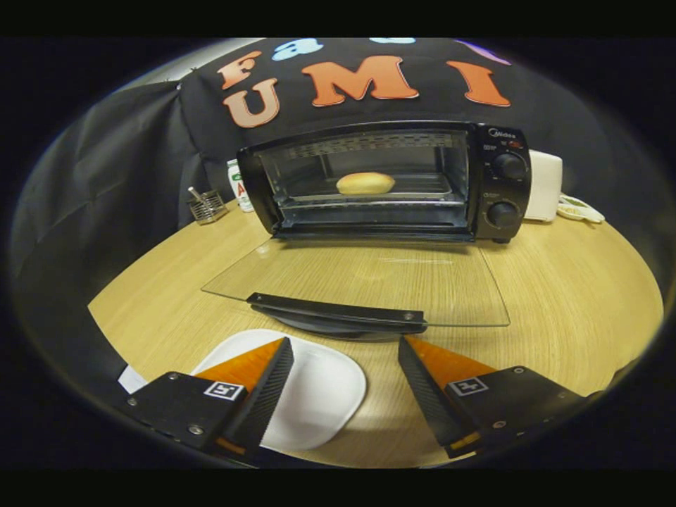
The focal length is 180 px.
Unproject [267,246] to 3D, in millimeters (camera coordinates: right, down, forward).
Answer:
(-132, -14, 324)

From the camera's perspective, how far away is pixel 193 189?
13.85 inches

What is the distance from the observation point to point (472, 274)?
7.65 inches

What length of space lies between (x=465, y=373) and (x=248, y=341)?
200 mm

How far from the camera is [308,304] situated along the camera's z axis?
17.3 cm

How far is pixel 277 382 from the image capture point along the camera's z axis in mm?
95

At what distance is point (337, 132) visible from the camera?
8.45 inches

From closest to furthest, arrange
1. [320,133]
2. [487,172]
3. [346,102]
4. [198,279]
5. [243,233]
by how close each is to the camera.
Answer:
[487,172] < [320,133] < [198,279] < [243,233] < [346,102]

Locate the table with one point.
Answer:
(555, 295)

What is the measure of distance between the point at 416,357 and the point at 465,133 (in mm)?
251

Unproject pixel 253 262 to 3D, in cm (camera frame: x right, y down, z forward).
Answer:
(-14.7, 1.5, 29.3)

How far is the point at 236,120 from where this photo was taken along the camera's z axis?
592mm

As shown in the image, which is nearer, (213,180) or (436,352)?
(436,352)

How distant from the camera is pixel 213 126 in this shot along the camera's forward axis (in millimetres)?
553

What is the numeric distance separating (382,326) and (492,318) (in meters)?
0.132

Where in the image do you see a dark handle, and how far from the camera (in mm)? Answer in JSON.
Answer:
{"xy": [337, 313], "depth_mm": 160}

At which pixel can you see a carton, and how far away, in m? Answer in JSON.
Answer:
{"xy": [236, 185], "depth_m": 0.449}

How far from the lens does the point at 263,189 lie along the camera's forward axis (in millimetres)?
293

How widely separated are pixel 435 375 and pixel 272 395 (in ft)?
0.325

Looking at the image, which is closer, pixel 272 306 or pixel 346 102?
pixel 272 306
